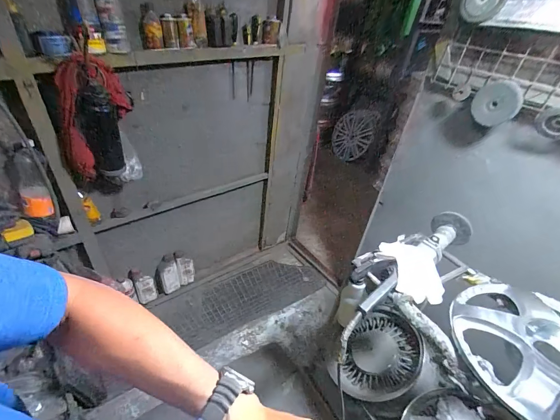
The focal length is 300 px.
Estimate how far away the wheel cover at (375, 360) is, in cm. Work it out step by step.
Endpoints: (343, 391), (412, 327)
Physical span: about 36.9 cm
Span in pixels = sqrt((412 - 343)^2 + (391 - 327)^2) = 94 px
Depth = focal length * physical span / span in pixels = 300 * 36.9 / 94 = 117.8 cm
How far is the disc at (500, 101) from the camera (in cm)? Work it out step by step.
Endpoints: (470, 103), (523, 103)
Physical span: about 15.9 cm
Span in pixels = 523 - 470 = 53 px
Depth = focal length * physical span / span in pixels = 300 * 15.9 / 53 = 90.0 cm
